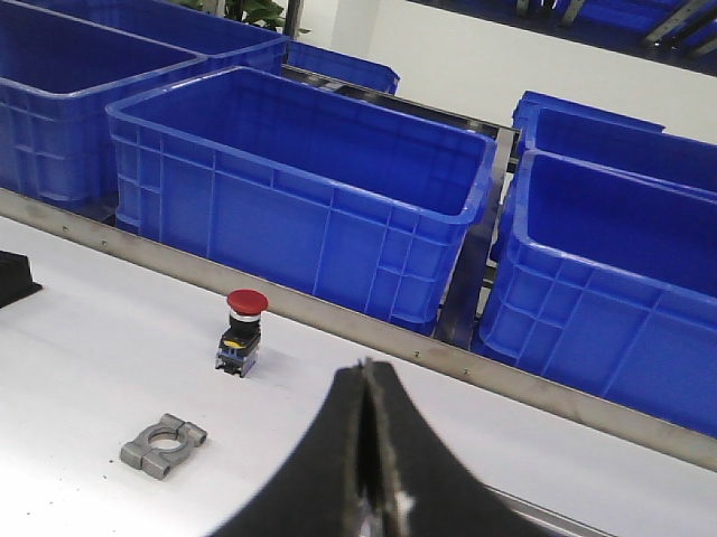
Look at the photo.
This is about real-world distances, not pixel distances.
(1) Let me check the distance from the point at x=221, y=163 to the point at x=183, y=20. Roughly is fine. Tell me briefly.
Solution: Around 0.78 m.
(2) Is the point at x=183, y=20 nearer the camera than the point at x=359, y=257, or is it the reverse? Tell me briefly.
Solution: It looks like the point at x=359, y=257 is nearer.
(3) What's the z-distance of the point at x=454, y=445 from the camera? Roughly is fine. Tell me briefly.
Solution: Around 0.51 m.
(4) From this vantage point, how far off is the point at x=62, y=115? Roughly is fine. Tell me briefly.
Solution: Estimated at 0.64 m.
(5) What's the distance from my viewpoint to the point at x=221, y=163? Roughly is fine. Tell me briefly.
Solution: That's 0.60 m.
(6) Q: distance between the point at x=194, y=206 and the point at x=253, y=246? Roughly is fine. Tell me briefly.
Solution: About 0.08 m apart.
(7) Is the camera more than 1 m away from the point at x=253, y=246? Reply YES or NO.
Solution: NO
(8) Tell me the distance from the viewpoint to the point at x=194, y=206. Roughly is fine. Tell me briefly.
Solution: Roughly 0.64 m.
